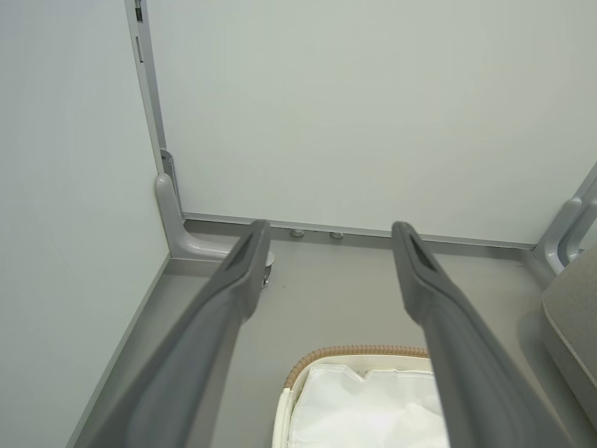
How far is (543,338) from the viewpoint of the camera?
564 millimetres

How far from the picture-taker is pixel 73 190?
0.343 metres

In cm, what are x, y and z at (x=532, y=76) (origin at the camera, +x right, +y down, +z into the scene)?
(44.5, -28.2, 51.8)

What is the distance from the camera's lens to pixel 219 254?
0.641 metres

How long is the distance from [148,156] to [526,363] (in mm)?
815

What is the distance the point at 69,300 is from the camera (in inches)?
14.15

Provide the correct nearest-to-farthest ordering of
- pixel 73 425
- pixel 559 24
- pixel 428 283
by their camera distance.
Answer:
pixel 428 283 < pixel 73 425 < pixel 559 24

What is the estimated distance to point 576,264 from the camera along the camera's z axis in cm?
50.6

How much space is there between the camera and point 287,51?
517 mm

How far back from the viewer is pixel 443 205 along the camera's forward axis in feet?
2.319

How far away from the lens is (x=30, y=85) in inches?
10.50

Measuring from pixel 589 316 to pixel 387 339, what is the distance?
34.8 cm

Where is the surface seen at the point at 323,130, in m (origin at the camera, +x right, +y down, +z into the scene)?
(0.051, -0.189, 0.603)

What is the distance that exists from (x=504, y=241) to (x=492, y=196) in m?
0.167

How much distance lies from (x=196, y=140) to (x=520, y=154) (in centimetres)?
69.7

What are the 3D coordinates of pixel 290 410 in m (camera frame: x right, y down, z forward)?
(-0.009, 0.237, 0.388)

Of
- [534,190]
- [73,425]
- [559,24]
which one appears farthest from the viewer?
[534,190]

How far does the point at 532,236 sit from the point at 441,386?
91.3 centimetres

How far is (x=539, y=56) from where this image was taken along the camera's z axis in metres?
0.497

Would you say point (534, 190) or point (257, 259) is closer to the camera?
point (257, 259)

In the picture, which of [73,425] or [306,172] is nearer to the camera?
[73,425]

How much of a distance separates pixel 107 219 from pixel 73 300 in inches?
4.24
